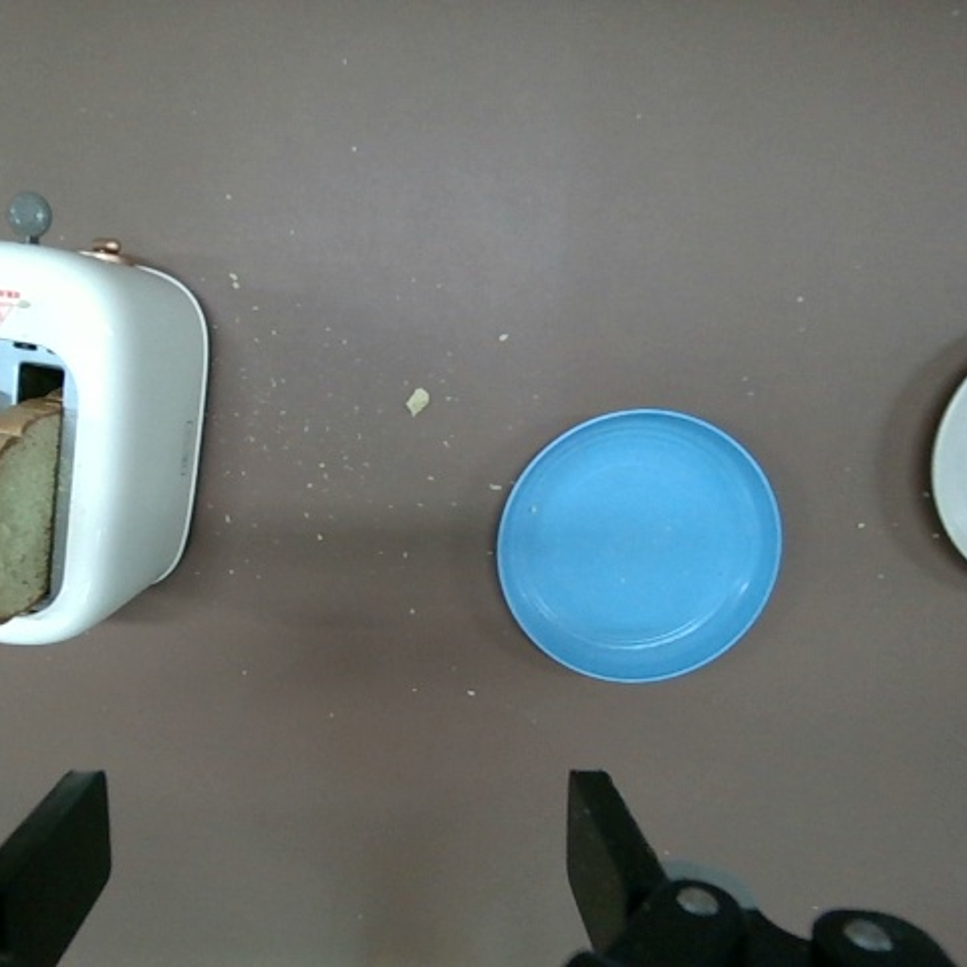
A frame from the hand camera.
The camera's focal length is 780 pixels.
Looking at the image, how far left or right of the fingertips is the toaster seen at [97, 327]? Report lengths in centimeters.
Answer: 14.3 cm to the left
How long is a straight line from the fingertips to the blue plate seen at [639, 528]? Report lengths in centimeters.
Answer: about 44.7 cm
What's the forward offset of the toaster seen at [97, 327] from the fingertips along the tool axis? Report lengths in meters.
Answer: about 0.256 m
